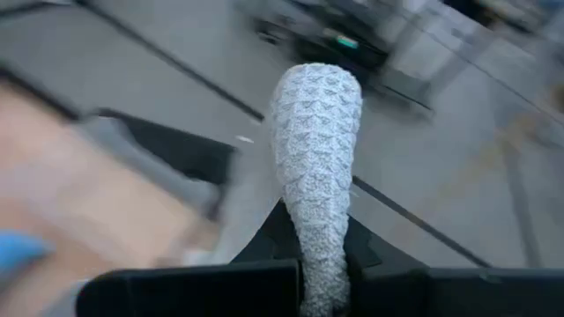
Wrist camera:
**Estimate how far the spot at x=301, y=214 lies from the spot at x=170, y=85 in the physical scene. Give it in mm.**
1844

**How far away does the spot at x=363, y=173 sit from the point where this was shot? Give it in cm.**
192.3

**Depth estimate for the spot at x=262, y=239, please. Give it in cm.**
7.2

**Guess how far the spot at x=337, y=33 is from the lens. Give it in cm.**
216.6

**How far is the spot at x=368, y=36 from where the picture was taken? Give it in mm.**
2104

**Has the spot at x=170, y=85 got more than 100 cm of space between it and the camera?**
Yes

